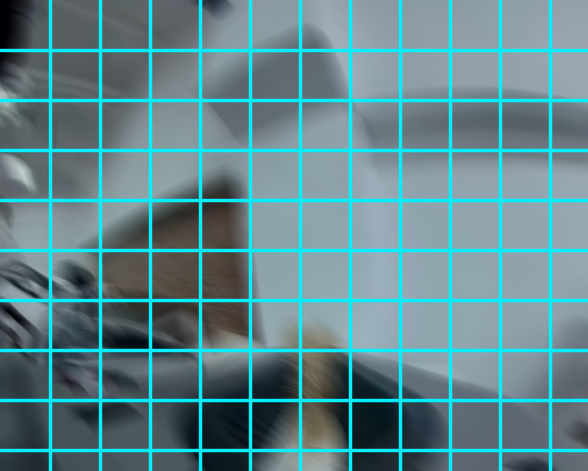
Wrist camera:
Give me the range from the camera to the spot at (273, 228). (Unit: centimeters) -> ~57.7 centimeters
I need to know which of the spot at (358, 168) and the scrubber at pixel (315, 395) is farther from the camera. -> the spot at (358, 168)
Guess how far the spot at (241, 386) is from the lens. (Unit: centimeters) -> ~6.2 centimeters
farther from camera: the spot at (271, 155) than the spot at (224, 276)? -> no
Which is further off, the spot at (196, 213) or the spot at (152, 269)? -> the spot at (152, 269)
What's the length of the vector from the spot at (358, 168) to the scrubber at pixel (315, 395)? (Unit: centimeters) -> ~45.9 centimeters
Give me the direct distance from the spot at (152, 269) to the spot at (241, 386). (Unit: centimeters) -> ~187.1 centimeters
